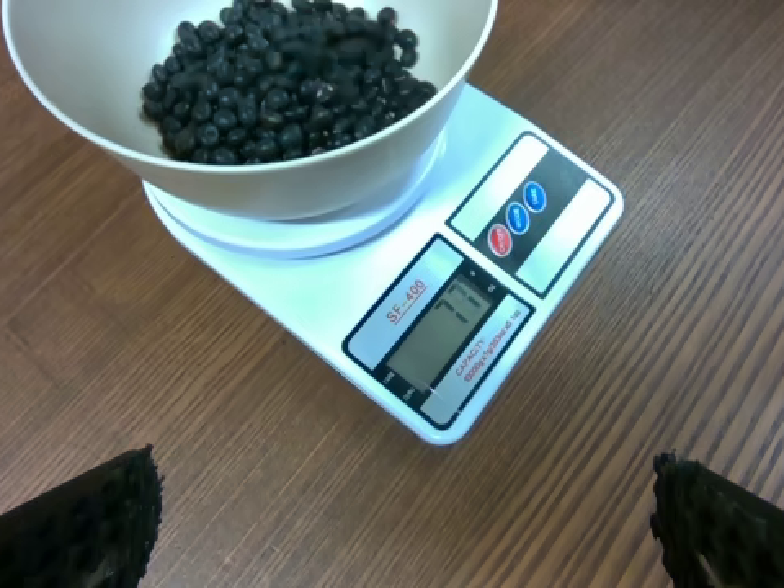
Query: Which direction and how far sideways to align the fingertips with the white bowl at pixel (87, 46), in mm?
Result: Something like 130 millimetres to the left.
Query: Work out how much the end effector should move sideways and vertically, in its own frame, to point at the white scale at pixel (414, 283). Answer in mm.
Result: It's 1 millimetre to the left and 24 millimetres down in the gripper's frame.
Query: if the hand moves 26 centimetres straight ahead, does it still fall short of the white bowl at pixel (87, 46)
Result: no
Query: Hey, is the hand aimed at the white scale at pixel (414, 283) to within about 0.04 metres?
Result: yes
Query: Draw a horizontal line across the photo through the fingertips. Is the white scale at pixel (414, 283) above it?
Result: Yes.
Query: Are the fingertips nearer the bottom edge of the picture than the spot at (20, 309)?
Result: Yes.
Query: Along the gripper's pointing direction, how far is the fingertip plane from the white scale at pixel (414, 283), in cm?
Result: 13.8 centimetres more.
